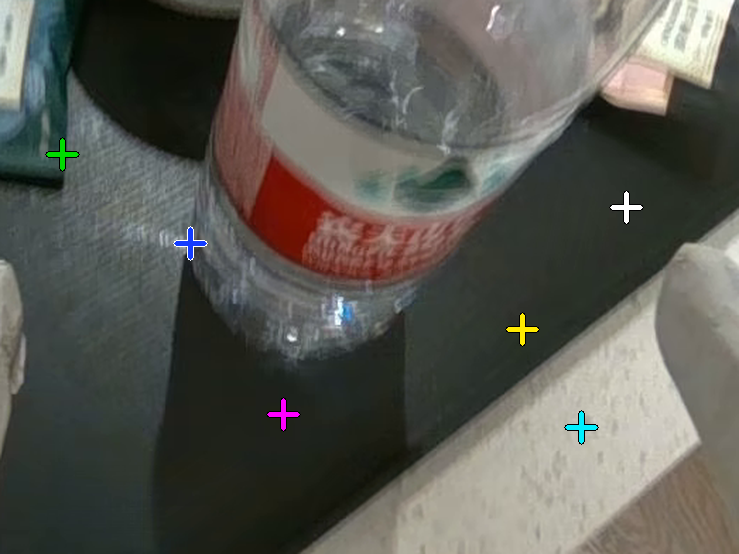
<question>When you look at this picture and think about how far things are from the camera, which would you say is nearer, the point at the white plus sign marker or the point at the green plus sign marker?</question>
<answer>From the camera's viewpoint, the closer of the point at the white plus sign marker and the point at the green plus sign marker is the point at the green plus sign marker.</answer>
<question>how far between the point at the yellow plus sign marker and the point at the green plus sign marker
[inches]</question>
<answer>Going straight from the point at the yellow plus sign marker to the point at the green plus sign marker covers 5.8 inches.</answer>
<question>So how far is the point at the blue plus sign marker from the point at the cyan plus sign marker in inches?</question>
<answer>The real-world distance between the point at the blue plus sign marker and the point at the cyan plus sign marker is approximately 5.1 inches.</answer>
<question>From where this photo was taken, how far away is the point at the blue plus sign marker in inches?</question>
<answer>Relative to the camera, the point at the blue plus sign marker sits at a depth of 10.4 inches.</answer>
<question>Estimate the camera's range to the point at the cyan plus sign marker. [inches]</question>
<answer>Seen from the camera, the point at the cyan plus sign marker lies at a depth of 11.3 inches.</answer>
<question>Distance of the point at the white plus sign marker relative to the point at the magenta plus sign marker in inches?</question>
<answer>Measured point to point, the point at the magenta plus sign marker and the point at the white plus sign marker are 5.4 inches apart.</answer>
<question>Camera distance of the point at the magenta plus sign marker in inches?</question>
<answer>In camera coordinates, the point at the magenta plus sign marker has a depth of 10.2 inches.</answer>
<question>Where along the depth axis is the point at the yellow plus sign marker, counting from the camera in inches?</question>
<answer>From the viewpoint of this photo, the point at the yellow plus sign marker is 11.3 inches away.</answer>
